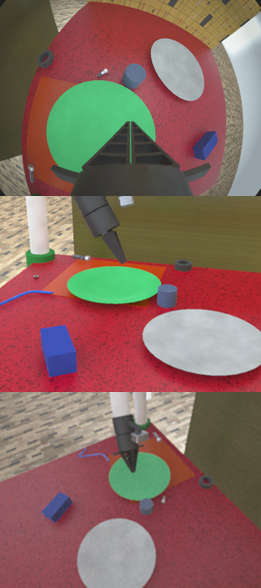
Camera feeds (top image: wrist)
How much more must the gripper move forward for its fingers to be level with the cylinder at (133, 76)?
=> 0.094 m
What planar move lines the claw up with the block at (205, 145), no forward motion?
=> right by 0.226 m, down by 0.126 m
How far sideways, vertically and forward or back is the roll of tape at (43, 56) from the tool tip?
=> left by 0.248 m, up by 0.131 m, forward by 0.103 m
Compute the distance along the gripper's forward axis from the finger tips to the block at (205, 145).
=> 0.050 m
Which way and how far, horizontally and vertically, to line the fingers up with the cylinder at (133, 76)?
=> right by 0.008 m, up by 0.057 m
